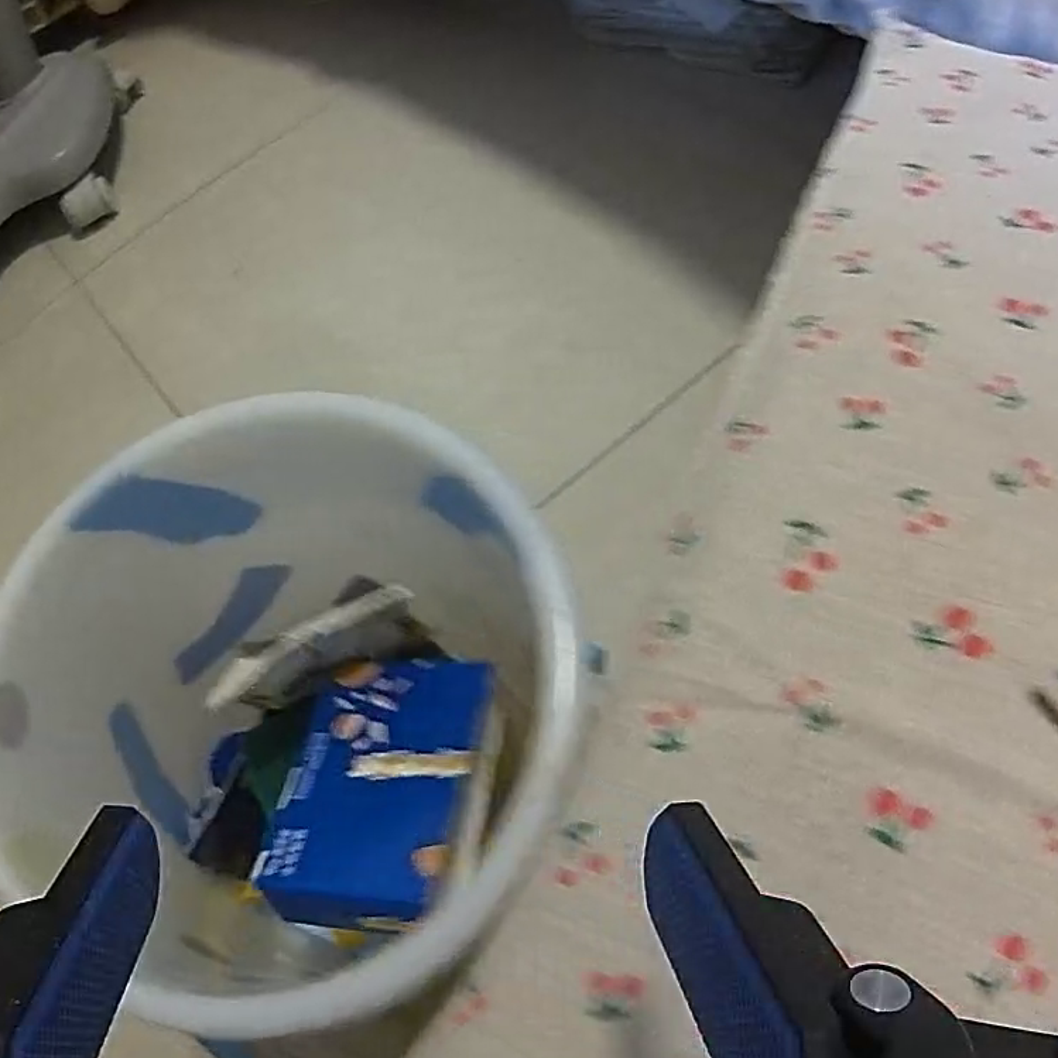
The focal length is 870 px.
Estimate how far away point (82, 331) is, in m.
0.81
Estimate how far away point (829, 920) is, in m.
0.15
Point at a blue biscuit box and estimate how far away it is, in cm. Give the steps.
Position in the image: (379, 797)
Endpoints: (326, 928), (424, 657)
Apparent size = √((424 − 326)² + (928 − 657)²) = 288 px
Actual size ≈ 9.3 cm
Distance from the camera = focal length × actual size / apparent size = 870 × 9.3 / 288 = 28.1 cm
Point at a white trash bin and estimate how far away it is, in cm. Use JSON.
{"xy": [61, 578], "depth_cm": 27.0}
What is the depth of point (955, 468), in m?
0.18
